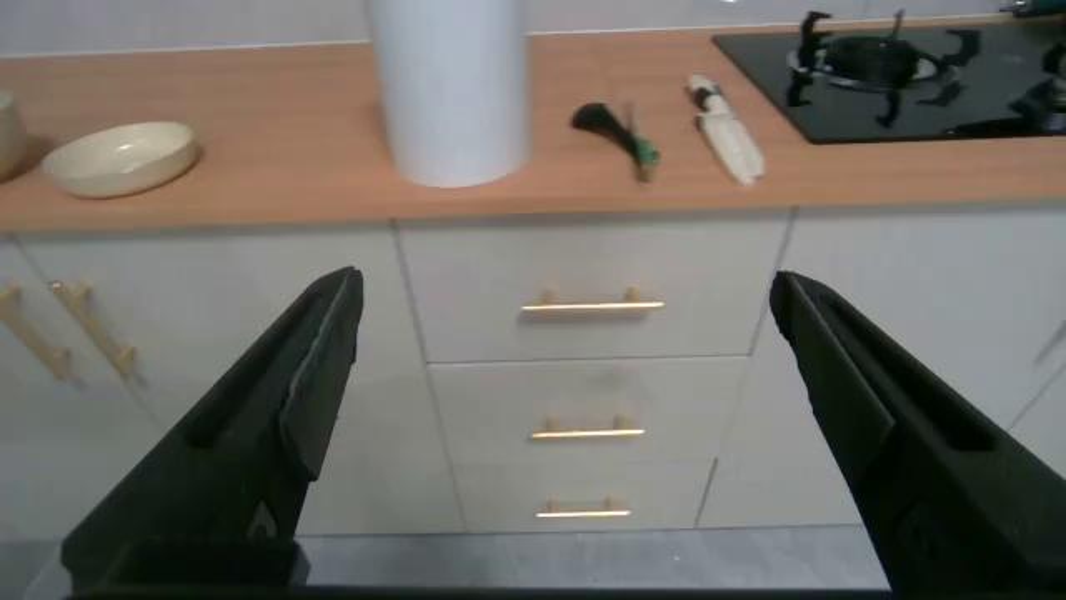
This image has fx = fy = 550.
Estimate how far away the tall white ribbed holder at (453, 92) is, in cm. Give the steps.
Physical span ~ 12.7 cm
Endpoints: (382, 94), (527, 91)
Span in pixels = sqrt((527 - 382)**2 + (94 - 91)**2) = 145 px
Depth = focal length * physical span / span in pixels = 550 * 12.7 / 145 = 48.2 cm
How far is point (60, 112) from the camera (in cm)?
67.8
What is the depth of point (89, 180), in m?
0.497
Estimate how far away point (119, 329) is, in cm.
61.1
